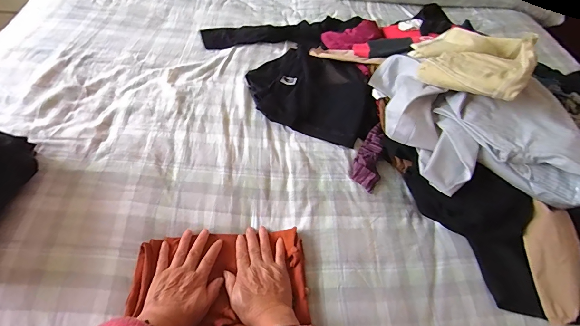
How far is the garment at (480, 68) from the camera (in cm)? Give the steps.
Endpoints: (407, 54), (536, 66)
Actual size ≈ 25.2 cm
Apparent size = √((536 − 407)² + (66 − 54)²) = 130 px
Focal length ≈ 320 px
Distance = focal length × actual size / apparent size = 320 × 25.2 / 130 = 62.0 cm
